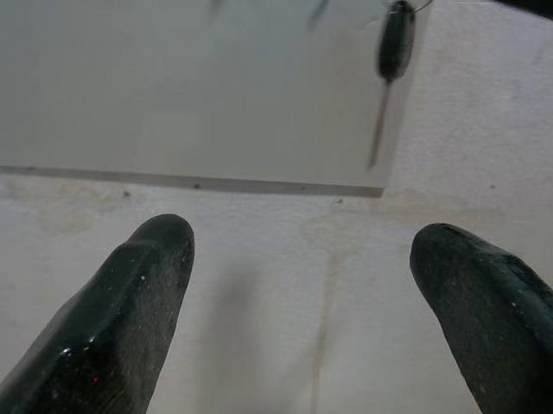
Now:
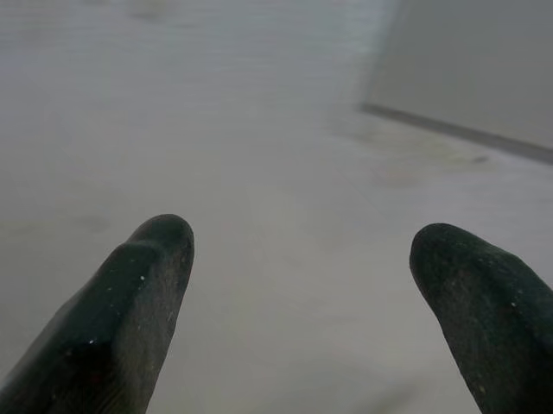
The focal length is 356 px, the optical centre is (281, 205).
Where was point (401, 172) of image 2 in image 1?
[76, 215]
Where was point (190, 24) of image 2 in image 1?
out of view
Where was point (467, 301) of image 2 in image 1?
on the gripper
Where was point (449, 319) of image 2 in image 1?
on the gripper
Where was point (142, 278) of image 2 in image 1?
on the gripper
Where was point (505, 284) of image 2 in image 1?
on the gripper
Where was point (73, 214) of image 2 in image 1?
out of view
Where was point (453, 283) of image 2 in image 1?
on the gripper
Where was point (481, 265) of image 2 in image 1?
on the gripper
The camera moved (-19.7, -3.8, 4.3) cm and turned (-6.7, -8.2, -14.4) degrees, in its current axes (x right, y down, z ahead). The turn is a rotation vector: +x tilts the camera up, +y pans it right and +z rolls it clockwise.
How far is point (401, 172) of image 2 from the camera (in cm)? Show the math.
In image 1: (76, 215)
Lens distortion: small
With the camera's turn undone = (76, 215) rotated by (6.7, 8.2, 14.4) degrees = (145, 132)
Disparity in x = 145 - 401 = -256 px
Pixels from centre = 145 - 281 = -136 px
Depth = (focal length * move right - pixels from centre * move ahead) / disparity = (356 * (-19.7) - (-136) * 4.3) / (-256) = (-7013.2 - (-584.8)) / (-256) = -6428.4 / (-256) = 25.1 cm
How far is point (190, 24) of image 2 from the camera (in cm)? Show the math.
In image 1: out of view, so can't triangulate
Depth ~ 21.9 cm
